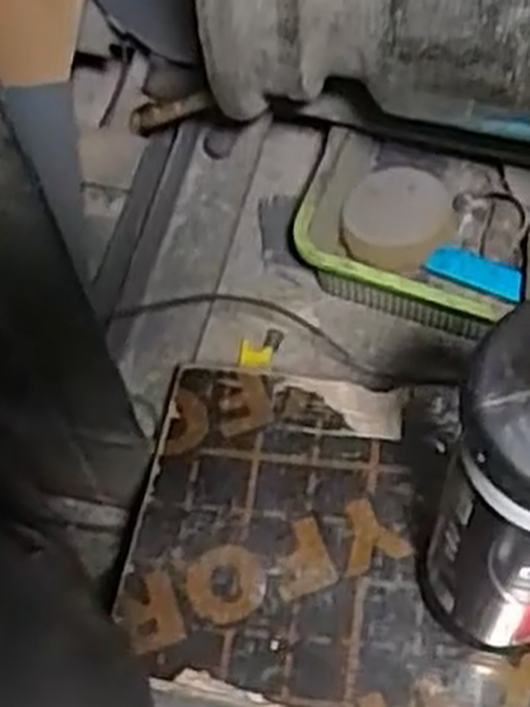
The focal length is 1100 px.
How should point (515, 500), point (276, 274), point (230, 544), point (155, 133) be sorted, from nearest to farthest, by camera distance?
1. point (515, 500)
2. point (230, 544)
3. point (155, 133)
4. point (276, 274)

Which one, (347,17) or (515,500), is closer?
(515,500)

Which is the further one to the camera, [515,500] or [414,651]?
[414,651]

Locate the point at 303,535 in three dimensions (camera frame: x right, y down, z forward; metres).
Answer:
(0.021, 0.097, 0.582)

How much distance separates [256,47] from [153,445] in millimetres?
227

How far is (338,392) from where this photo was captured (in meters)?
0.621

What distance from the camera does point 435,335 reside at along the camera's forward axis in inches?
32.30

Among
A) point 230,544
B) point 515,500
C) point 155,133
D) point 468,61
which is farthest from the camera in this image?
point 155,133

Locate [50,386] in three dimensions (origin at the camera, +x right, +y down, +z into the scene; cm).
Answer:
(-11.3, 1.8, 60.5)

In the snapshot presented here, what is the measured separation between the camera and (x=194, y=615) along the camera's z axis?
56.4cm

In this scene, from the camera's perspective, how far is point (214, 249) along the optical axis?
2.437ft

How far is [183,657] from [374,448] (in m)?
0.150

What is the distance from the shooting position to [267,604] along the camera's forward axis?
564 mm

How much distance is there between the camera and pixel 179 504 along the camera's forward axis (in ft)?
1.944

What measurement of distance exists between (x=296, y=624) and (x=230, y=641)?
0.034 metres

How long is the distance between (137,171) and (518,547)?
0.442 m

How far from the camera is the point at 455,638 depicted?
1.781ft

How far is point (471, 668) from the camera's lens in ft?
1.788

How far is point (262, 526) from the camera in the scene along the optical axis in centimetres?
58.7

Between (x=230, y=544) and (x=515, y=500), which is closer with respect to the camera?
(x=515, y=500)

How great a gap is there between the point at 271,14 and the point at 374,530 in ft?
0.873

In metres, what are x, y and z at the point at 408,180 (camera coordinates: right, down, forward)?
(0.110, -0.132, 0.840)

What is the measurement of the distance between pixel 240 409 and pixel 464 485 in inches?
9.41
